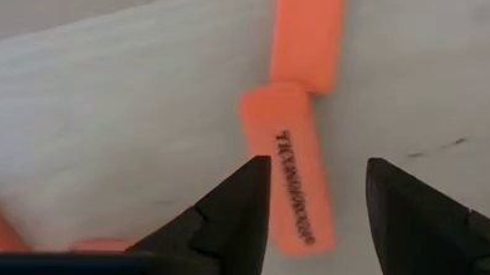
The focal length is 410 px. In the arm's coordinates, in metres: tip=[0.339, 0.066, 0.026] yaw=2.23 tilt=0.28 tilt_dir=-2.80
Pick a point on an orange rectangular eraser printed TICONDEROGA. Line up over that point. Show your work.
Orange rectangular eraser printed TICONDEROGA: at (277, 106)
Where the gripper would land: (306, 159)
Gap right in the image ≈ -0.009 m
Gap up in the image ≈ 0.017 m
Image right, in the arm's axes = (cos(yaw), sin(yaw)) = (cos(2.23), sin(2.23)) = (-0.612, 0.790)
Image up, in the arm's axes = (-sin(yaw), cos(yaw)) = (-0.790, -0.612)
Move = gap right × image right + gap up × image up = -0.009 × (-0.612, 0.790) + 0.017 × (-0.790, -0.612) = (-0.008, -0.018) m
New position = tip + move = (0.339, 0.066) + (-0.008, -0.018) = (0.331, 0.048) m
Distance to move = √((-0.008)² + (-0.018)²) = 0.01970 m
Lined up to begin with (within 0.02 m)? 0.01970 < 0.02, so yes
